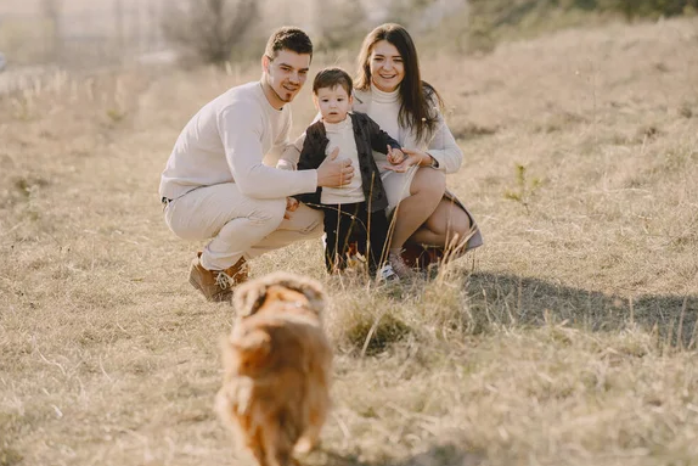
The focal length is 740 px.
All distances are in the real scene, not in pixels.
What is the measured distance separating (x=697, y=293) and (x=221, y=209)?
9.13 feet

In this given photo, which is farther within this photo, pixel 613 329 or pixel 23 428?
pixel 613 329

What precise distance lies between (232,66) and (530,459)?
840 inches

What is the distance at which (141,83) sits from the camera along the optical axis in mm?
23693

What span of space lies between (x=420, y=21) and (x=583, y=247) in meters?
30.8

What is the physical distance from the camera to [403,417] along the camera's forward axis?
2.92 meters

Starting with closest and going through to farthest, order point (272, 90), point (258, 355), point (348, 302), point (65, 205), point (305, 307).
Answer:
point (258, 355), point (305, 307), point (348, 302), point (272, 90), point (65, 205)

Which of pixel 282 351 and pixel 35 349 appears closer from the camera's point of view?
pixel 282 351

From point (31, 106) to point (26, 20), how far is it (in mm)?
44104

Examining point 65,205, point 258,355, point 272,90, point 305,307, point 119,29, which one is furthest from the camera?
point 119,29

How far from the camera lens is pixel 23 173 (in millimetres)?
8533

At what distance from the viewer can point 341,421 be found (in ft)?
9.59

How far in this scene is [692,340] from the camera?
11.0ft

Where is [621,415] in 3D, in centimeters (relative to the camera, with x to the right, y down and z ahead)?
(99, 66, 268)

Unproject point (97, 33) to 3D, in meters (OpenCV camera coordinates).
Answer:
(-23.39, -18.58, 68.95)

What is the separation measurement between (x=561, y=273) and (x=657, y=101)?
5.17 meters

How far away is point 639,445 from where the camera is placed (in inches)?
99.6

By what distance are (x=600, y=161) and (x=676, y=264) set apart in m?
2.63

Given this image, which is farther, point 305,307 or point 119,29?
point 119,29

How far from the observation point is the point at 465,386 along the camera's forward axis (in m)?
3.07

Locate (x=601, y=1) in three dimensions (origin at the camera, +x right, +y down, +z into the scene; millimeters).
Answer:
(7829, -7168, 22881)

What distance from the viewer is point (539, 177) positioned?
22.3ft

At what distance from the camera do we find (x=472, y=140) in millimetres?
9091
